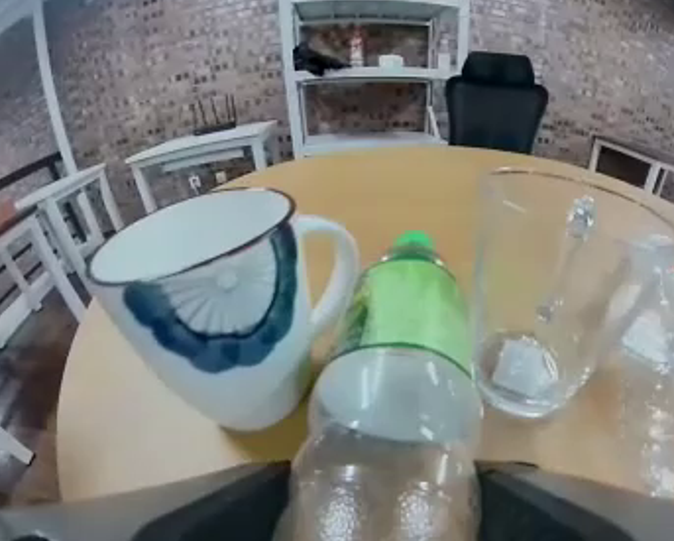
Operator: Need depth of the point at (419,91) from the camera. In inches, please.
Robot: The depth is 82.8 inches.
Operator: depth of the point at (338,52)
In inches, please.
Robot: Somewhere near 78.3 inches.
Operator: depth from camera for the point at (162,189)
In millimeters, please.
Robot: Around 2526 millimeters.
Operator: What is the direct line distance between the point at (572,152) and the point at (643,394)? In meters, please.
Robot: Roughly 3.134 meters.
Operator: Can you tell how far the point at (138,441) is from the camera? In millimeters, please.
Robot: I'd say 129 millimeters.
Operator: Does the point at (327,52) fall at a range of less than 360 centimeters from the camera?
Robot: yes
